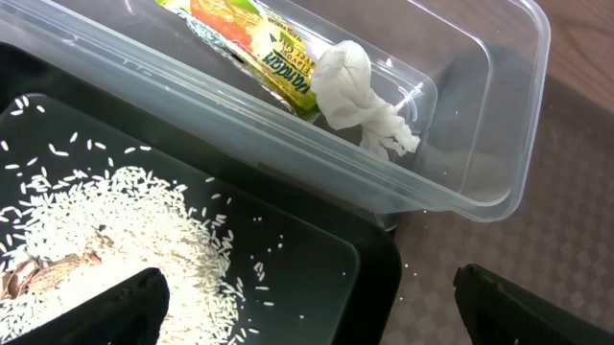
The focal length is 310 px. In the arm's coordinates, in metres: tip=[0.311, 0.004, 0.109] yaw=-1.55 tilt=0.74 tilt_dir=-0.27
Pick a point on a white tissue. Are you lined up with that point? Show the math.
White tissue: pixel (360, 96)
Going straight down, the gripper lands at: (262, 266)
Error right in the picture ≈ 0.050 m
Error up in the picture ≈ 0.104 m
Picture right, in the arm's axes = (cos(yaw), sin(yaw)) = (cos(-1.55), sin(-1.55)) = (0.021, -1.000)
Picture up, in the arm's axes = (-sin(yaw), cos(yaw)) = (1.000, 0.021)
Move = error right · picture right + error up · picture up = 0.050 · (0.021, -1.000) + 0.104 · (1.000, 0.021) = (0.105, -0.048) m
Goal = tip + move = (0.311, 0.004) + (0.105, -0.048) = (0.416, -0.044) m
Length of the move = √(0.105² + (-0.048)²) = 0.115 m
Lined up (within 0.02 m)? 0.115 ≥ 0.02, so no
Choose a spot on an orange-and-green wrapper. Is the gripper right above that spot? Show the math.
Orange-and-green wrapper: pixel (251, 43)
Going straight down, the gripper lands at: (262, 266)
Error right in the picture ≈ -0.016 m
Error up in the picture ≈ 0.153 m
Picture right, in the arm's axes = (cos(yaw), sin(yaw)) = (cos(-1.55), sin(-1.55)) = (0.021, -1.000)
Picture up, in the arm's axes = (-sin(yaw), cos(yaw)) = (1.000, 0.021)
Move = error right · picture right + error up · picture up = -0.016 · (0.021, -1.000) + 0.153 · (1.000, 0.021) = (0.153, 0.019) m
Goal = tip + move = (0.311, 0.004) + (0.153, 0.019) = (0.464, 0.023) m
Length of the move = √(0.153² + 0.019²) = 0.154 m
Lined up (within 0.02 m)? 0.154 ≥ 0.02, so no
